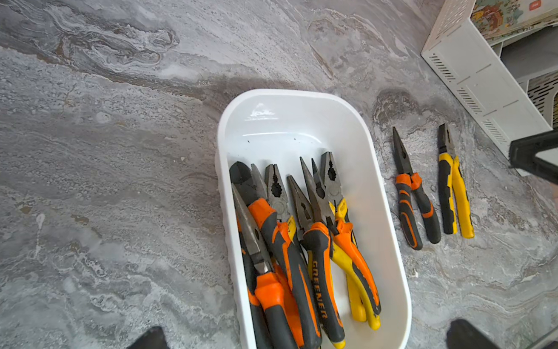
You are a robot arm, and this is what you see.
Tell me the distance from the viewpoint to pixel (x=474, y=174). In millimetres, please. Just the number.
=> 469
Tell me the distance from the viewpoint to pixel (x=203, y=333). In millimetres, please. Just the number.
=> 251
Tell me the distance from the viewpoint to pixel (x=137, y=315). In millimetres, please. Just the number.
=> 237
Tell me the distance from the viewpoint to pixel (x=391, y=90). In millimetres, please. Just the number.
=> 427
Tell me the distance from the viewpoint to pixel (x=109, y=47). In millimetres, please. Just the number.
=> 279
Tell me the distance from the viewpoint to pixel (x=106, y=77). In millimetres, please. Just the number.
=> 271
